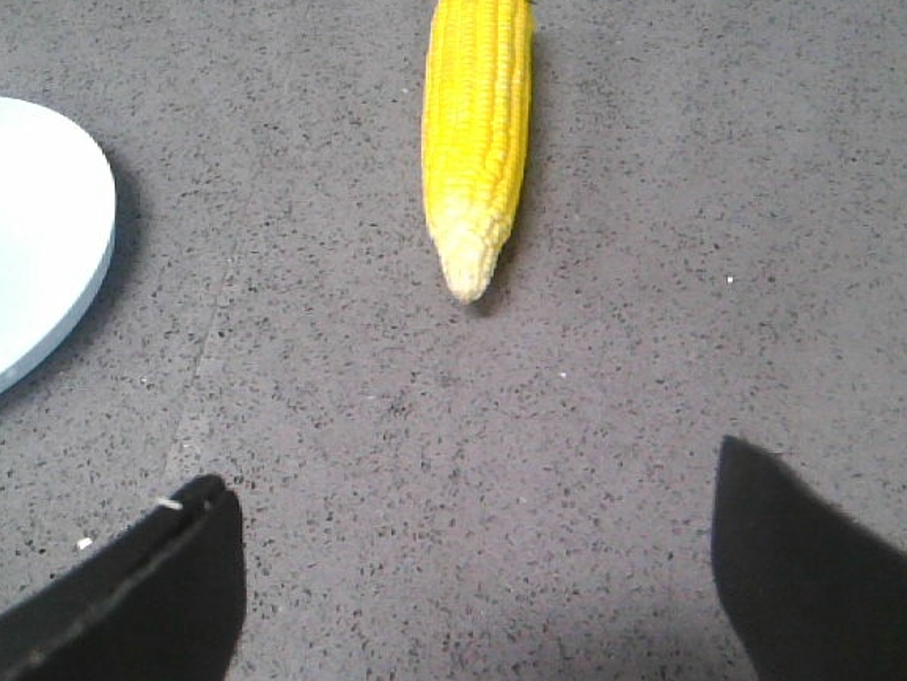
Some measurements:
Moving forward 10 centimetres along where it's aimed, does the hand stay short of the corn?
Yes.

From the tips of the fingers, how far forward along the approach axis is the plate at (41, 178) in centimeters? Number only.
26.7

Gripper needs to face the plate. What's the shift across and up/down in centimeters? Number only. Use signs: + is left and down.
+20.6, -0.1

Shift needed to aim at the corn, excluding any forward motion in centimeters? Number only. Count left and down as positive.
+0.2, -3.0

